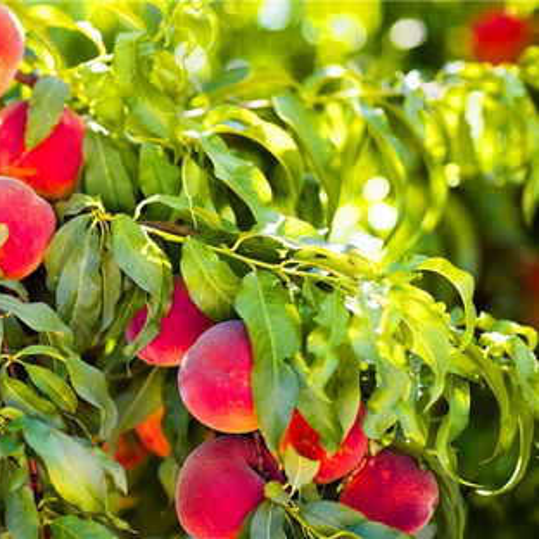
* **camera-to-green leaf at (272, 349) distance:** 111.3 cm
* **the green leaf at (272, 349) span:** 10.4 cm
* **the peach at (4, 211) camera range:** 125.0 cm
* **real distance the peach at (4, 211) to the green leaf at (272, 349):** 23.2 cm
